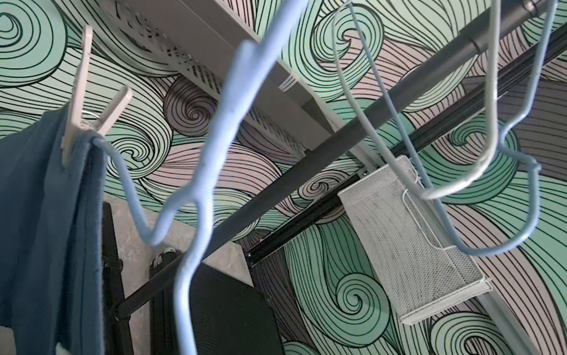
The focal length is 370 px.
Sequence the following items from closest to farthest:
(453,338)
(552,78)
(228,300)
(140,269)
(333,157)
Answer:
(333,157) → (140,269) → (228,300) → (453,338) → (552,78)

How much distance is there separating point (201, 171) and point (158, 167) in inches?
27.47

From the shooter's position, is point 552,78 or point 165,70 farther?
point 552,78

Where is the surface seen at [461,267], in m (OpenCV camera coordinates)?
(0.283, 0.142, 0.718)

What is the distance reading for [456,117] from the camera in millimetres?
889

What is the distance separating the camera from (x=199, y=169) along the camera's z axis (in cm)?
7.4

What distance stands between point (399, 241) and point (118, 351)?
1.789 ft

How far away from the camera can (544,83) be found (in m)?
0.841

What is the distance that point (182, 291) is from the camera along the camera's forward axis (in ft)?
0.272

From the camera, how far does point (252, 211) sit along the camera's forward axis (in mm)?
441

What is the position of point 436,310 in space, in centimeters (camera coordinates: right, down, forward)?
(25.4, 21.8, 74.3)

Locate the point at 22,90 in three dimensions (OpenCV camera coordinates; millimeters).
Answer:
(-405, -128, 507)

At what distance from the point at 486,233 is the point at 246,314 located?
466mm

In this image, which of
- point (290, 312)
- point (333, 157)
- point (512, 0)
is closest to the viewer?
point (512, 0)

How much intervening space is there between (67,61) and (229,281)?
484 millimetres

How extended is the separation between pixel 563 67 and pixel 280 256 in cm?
66.9

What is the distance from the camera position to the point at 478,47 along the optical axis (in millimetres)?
362

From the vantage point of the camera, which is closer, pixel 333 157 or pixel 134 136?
pixel 333 157

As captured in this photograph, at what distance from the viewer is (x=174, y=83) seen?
2.007 ft

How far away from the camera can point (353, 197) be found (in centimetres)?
87.0

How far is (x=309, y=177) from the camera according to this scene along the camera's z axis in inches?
16.73

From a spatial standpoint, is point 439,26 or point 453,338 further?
point 453,338

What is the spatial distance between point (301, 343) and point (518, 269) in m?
0.443
